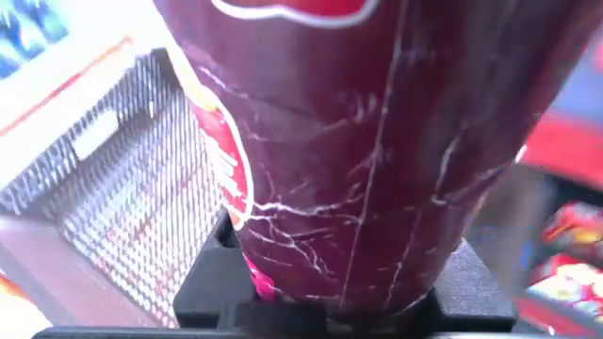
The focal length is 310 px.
Estimate the true distance between the surface at x=517, y=198 and the surface at x=532, y=213. Use centimetres.
Answer: about 1.8 centimetres
Estimate how far from the lens the surface at x=517, y=198 is. Use centimetres.
Answer: about 29.2 centimetres
Judging from the image, how far is the surface at x=531, y=153 from the surface at x=508, y=200, in centimetres?
Answer: about 4.8 centimetres
Check whether the distance from the camera to the surface at x=532, y=213 exceeds 50 centimetres. Reply YES or NO.
Answer: NO
Not the pixel distance, the real one: how far is the surface at x=531, y=209 from the surface at x=577, y=156, in centimetres?
Answer: about 5.8 centimetres
Can you tell how far the surface at x=531, y=153 is from the camera, in centimetres?
Answer: about 28.1 centimetres
how far away is the surface at x=531, y=209 from the camera in this shot
Use centimetres.
Answer: about 28.4 centimetres
